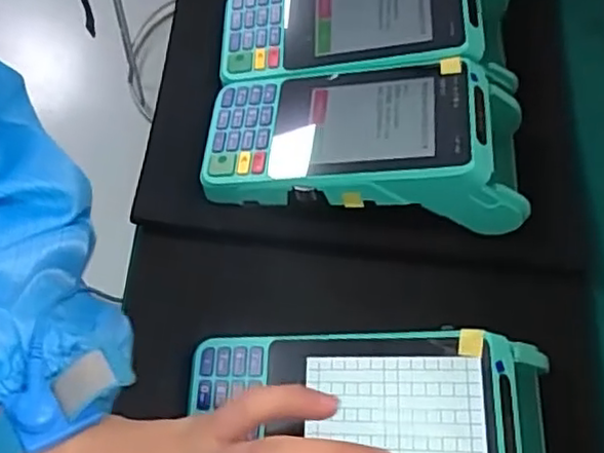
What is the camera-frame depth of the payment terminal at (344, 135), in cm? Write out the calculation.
Edge pixels: (201, 166), (530, 206)
Real span across the line of sight ~ 17.7 cm
Span in the image = sqrt((530 - 201)**2 + (206 - 166)**2) = 331 px
Focal length ~ 670 px
Depth = focal length * real span / span in the image = 670 * 17.7 / 331 = 35.8 cm
